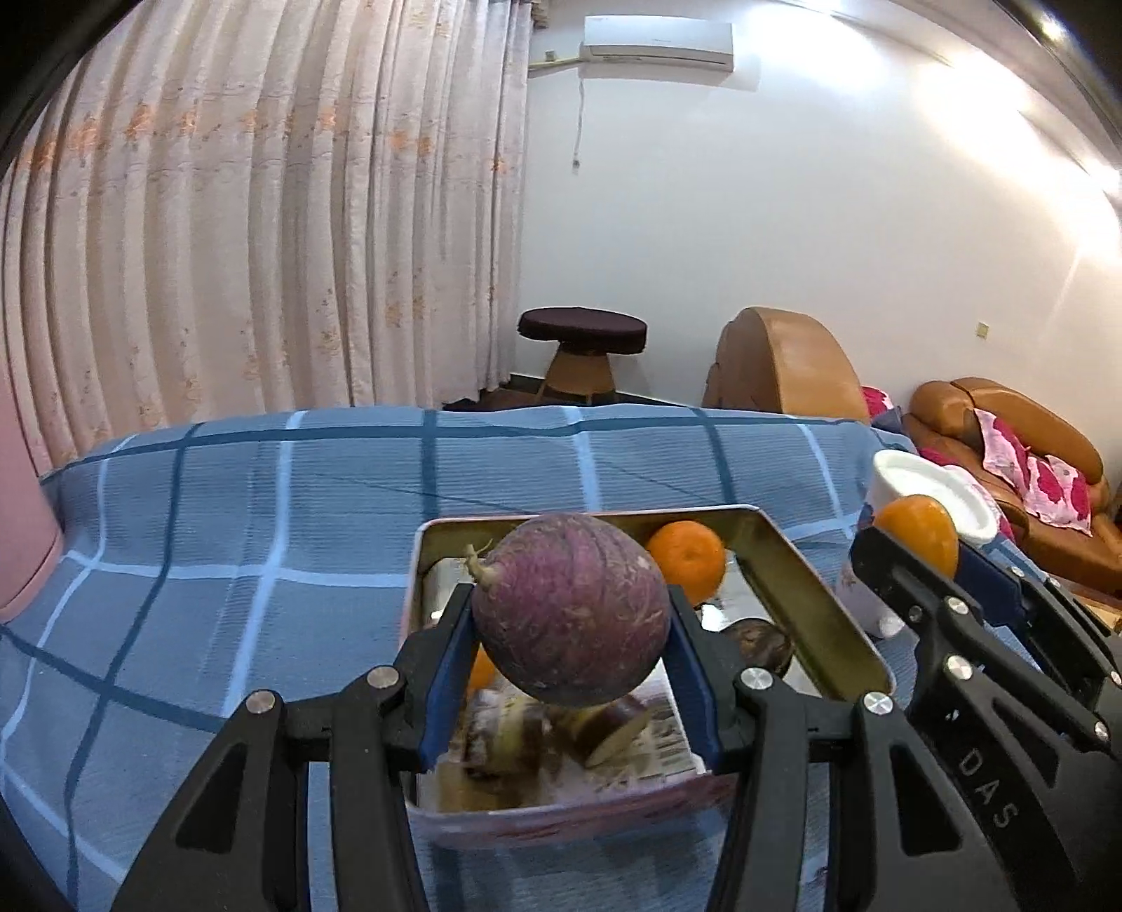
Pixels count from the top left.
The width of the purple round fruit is 43 mm.
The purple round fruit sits 84 mm from the camera.
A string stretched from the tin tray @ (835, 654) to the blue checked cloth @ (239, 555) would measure 350 mm.
